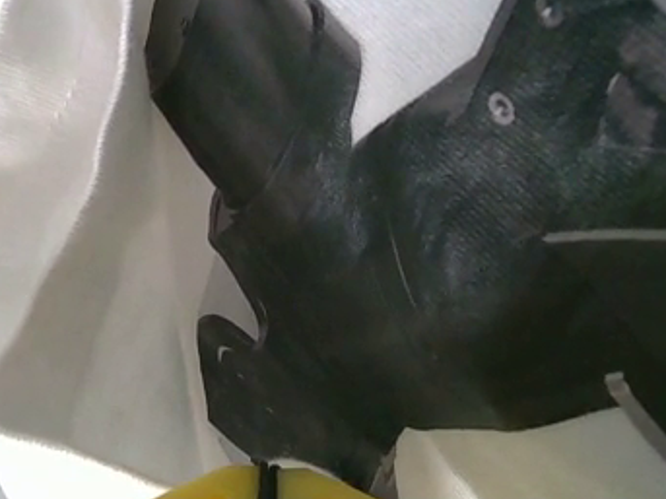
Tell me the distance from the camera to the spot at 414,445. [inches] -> 4.0
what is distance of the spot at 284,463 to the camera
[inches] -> 5.0
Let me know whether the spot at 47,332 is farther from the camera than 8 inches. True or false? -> False
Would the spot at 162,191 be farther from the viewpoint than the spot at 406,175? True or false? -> True
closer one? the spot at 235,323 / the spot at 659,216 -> spot at 659,216
